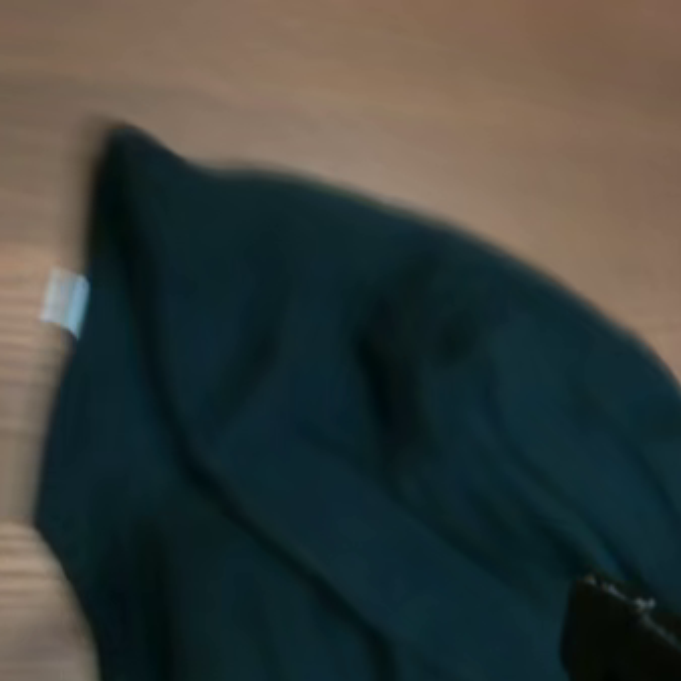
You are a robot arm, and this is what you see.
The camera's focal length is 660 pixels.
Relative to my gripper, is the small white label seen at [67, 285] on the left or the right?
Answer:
left
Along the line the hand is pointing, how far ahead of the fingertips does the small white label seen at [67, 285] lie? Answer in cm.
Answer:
21.0 cm
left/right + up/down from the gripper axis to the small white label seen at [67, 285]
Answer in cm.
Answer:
left: 8.5 cm, then down: 2.6 cm
